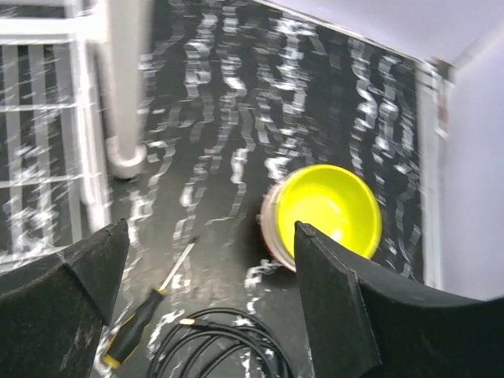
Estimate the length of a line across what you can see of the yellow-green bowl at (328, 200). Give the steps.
Physical size ≈ 11.5 cm
Edges: (275, 211), (379, 211)
Size in pixels = 379 - 275 = 104 px
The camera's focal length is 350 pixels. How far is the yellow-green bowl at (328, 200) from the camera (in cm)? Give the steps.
Depth = focal length * physical size / size in pixels = 350 * 11.5 / 104 = 38.7 cm
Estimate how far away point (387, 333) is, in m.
0.065
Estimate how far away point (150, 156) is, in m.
0.439
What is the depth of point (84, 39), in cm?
45.3
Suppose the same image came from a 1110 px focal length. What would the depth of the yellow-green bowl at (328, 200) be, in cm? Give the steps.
Depth = focal length * physical size / size in pixels = 1110 * 11.5 / 104 = 122.7 cm
